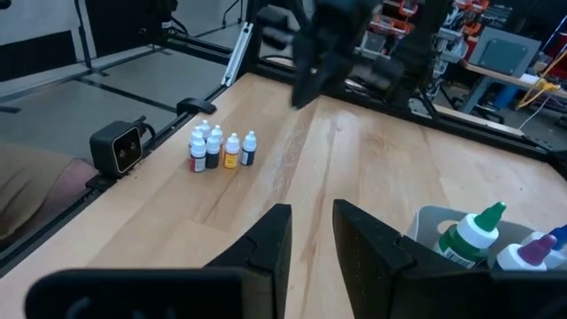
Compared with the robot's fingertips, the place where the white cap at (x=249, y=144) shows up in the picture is higher.
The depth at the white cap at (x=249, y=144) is 38.2 cm.
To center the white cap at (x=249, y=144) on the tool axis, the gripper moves 5.8 cm left and 5.9 cm down.
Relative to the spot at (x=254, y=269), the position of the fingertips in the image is higher.
